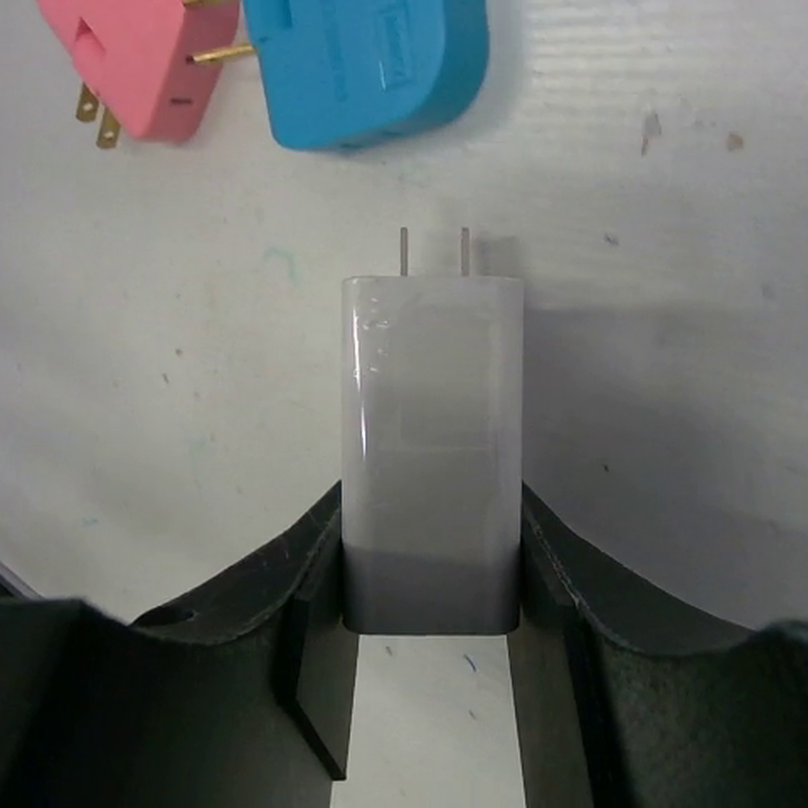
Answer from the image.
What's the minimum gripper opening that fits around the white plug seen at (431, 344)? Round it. My estimate is 0.03 m.
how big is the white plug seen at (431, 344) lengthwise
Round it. About 0.06 m.
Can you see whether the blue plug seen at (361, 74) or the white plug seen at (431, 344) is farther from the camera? The blue plug is deeper.
